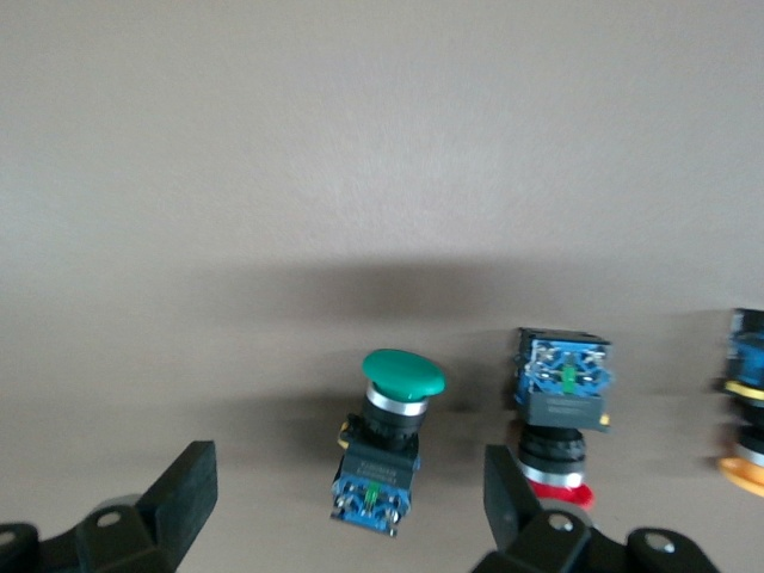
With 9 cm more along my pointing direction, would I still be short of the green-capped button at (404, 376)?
No.
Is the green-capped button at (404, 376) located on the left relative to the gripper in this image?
No.
